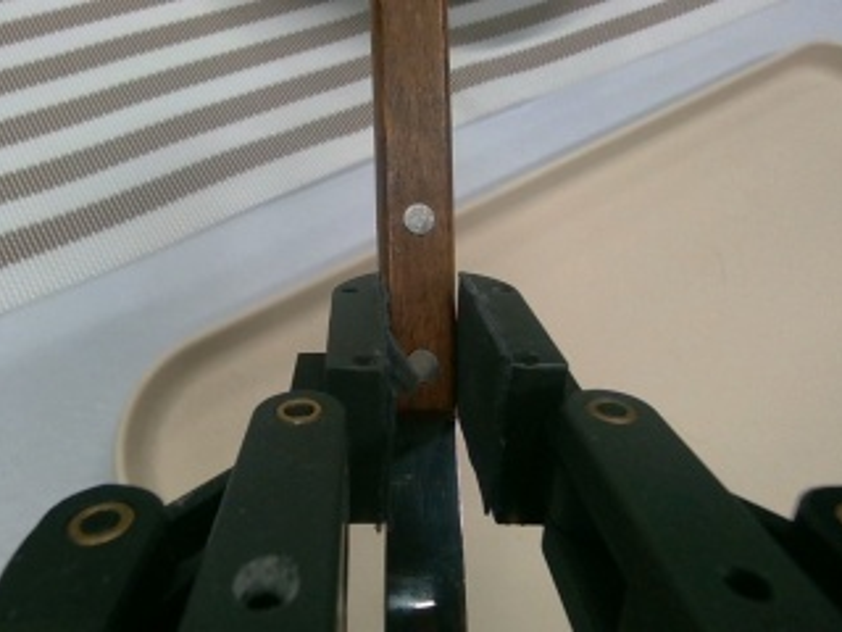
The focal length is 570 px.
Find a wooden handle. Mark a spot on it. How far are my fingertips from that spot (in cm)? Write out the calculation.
Where the fingertips would meet: pixel (414, 326), depth ≈ 11.2 cm
Wooden handle: pixel (419, 148), depth ≈ 10.0 cm
Forward = object depth - fingertip depth = 10.0 - 11.2 = -1.2 cm
Right of the fingertips ≈ 0.0 cm
Down from the fingertips ≈ -3.1 cm
Distance = √(forward² + right² + down²) = √((-1.2)² + 0.0² + (-3.1)²) = 3.3 cm
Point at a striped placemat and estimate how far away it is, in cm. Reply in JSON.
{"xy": [114, 119], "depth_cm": 20.5}
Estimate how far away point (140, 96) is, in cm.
21.2
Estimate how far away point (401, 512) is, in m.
0.09
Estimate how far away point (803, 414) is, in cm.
20.3
